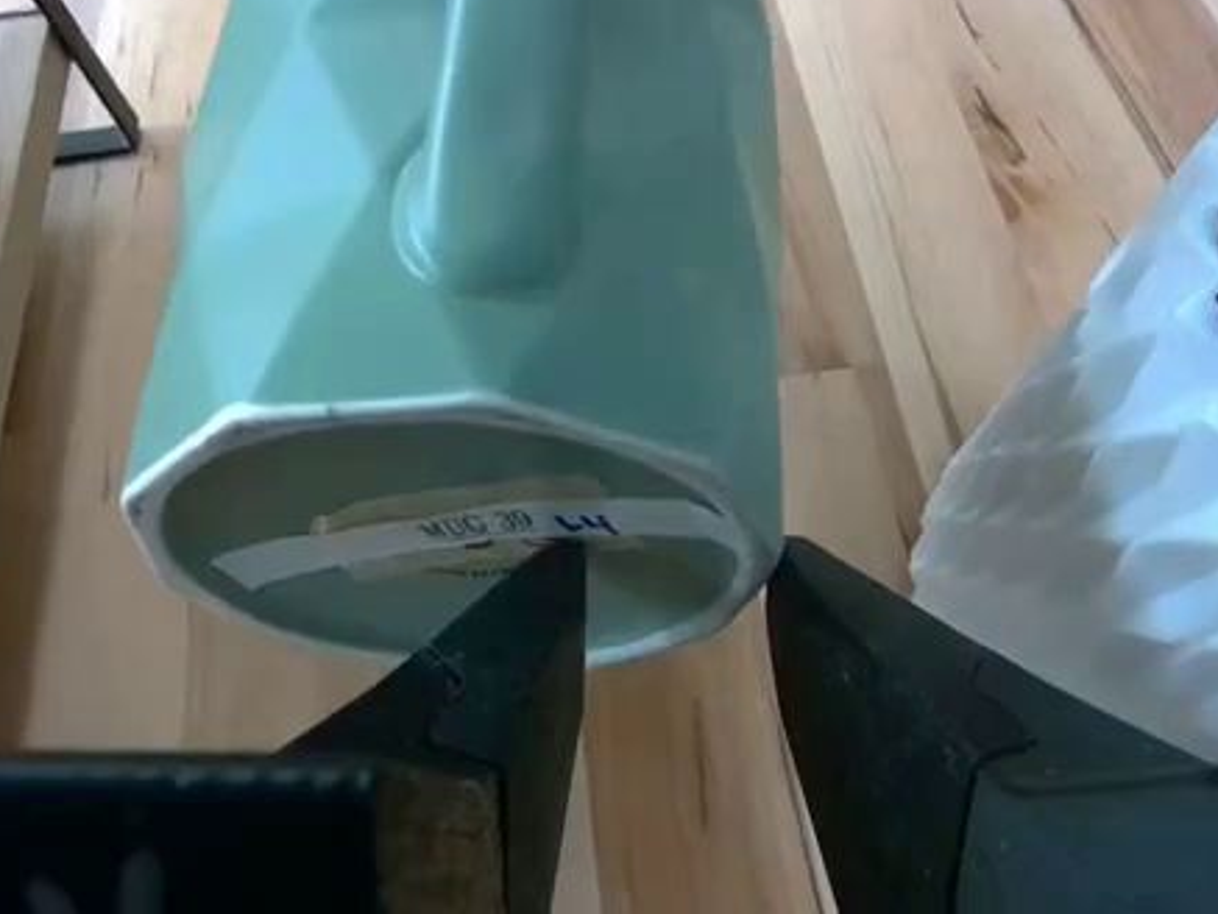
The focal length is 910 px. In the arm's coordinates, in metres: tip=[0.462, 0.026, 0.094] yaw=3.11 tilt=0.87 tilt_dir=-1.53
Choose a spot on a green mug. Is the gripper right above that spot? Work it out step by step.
Green mug: pixel (466, 372)
Spot straight below the gripper: (688, 577)
Offset right in the image: about -0.018 m
Offset up in the image: about 0.002 m
Image right, in the arm's axes = (cos(yaw), sin(yaw)) = (cos(3.11), sin(3.11)) = (-1.000, 0.032)
Image up, in the arm's axes = (-sin(yaw), cos(yaw)) = (-0.032, -1.000)
Move = offset right * image right + offset up * image up = -0.018 * (-1.000, 0.032) + 0.002 * (-0.032, -1.000) = (0.018, -0.003) m
Goal = tip + move = (0.462, 0.026) + (0.018, -0.003) = (0.480, 0.023) m
Distance to move = sqrt(0.018^2 + (-0.003)^2) = 0.018 m
Lined up (within 0.02 m)? 0.018 < 0.02, so yes
